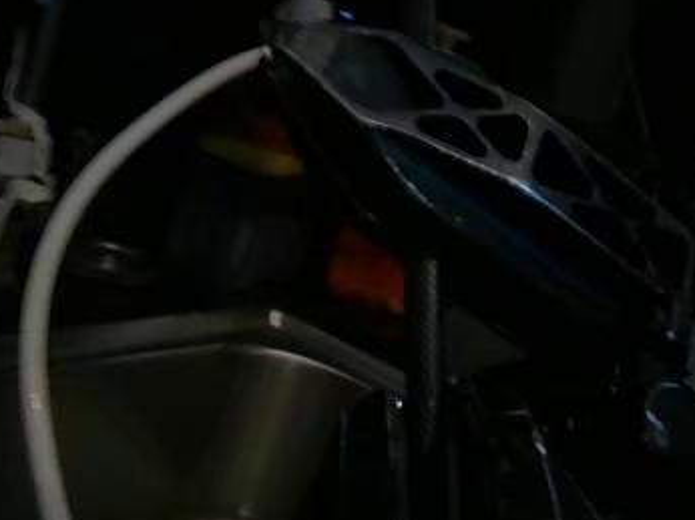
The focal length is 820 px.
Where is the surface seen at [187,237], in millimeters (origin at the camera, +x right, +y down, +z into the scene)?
(-131, -19, 674)

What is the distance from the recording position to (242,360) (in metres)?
0.630

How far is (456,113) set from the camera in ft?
0.345

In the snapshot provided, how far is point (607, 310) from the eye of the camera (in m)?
0.115

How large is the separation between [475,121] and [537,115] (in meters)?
0.011

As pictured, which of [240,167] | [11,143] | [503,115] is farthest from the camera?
[240,167]

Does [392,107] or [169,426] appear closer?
[392,107]

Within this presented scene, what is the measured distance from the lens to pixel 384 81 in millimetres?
105

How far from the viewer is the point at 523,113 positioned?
0.360ft

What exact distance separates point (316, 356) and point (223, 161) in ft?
0.581

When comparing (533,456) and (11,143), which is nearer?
(533,456)

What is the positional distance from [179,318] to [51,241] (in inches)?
8.50

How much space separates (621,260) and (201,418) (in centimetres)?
53.4

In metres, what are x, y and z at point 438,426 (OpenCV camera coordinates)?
(0.011, 0.019, 0.095)

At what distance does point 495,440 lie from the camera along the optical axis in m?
0.087

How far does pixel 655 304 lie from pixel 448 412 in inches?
1.63

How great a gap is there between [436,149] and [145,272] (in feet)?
1.788

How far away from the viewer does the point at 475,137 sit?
0.343 feet

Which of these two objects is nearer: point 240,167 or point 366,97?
point 366,97

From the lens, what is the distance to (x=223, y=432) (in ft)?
2.061

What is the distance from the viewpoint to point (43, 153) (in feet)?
1.590

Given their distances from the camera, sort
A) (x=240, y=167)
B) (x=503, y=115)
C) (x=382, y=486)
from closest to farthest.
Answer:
(x=382, y=486), (x=503, y=115), (x=240, y=167)

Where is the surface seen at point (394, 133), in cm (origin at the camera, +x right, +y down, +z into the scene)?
(0.6, -1.6, 10.0)
